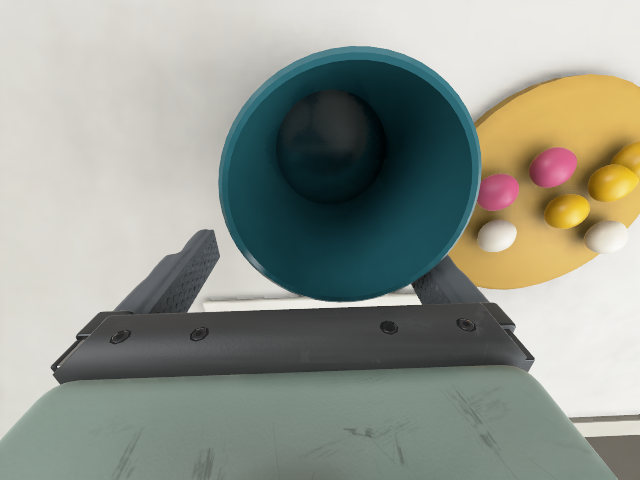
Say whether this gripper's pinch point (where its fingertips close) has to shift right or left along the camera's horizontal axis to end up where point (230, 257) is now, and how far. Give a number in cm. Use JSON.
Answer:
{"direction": "left", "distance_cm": 7.0}

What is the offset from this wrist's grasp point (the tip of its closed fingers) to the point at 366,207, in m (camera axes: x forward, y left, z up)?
(0.011, -0.040, 0.022)

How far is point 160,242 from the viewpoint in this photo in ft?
0.721

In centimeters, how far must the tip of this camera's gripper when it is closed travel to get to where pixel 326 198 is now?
4.7

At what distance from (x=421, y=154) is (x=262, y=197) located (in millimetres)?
81

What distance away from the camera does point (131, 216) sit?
208mm

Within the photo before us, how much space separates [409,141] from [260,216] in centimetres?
8.5

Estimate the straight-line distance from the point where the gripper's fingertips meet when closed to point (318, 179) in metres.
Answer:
0.051

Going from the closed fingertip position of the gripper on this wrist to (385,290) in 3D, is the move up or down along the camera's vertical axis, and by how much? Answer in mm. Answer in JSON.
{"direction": "down", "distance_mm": 21}

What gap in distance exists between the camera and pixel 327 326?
2.77 inches

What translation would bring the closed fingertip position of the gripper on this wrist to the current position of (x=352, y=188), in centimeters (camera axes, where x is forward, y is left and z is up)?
(2.9, -3.3, 3.8)

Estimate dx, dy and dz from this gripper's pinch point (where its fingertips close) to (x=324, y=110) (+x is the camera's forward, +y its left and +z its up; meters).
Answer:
(0.004, -0.011, 0.084)

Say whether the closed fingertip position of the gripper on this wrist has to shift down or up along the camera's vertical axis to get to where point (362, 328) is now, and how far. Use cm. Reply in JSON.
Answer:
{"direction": "down", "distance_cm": 2.3}

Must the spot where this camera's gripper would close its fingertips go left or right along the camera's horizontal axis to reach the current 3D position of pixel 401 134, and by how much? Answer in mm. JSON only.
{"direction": "right", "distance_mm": 53}

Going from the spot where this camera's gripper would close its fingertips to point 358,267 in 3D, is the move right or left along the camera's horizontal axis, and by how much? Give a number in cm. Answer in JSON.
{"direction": "right", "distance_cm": 2.7}

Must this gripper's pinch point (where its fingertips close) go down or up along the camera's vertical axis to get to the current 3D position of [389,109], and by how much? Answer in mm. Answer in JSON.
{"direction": "up", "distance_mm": 69}

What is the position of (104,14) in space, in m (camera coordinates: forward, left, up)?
(0.149, 0.124, 0.129)

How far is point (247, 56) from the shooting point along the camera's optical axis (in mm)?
161

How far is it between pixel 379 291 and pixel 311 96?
128mm

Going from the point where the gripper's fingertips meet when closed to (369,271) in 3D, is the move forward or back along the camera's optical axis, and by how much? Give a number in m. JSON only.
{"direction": "back", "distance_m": 0.041}
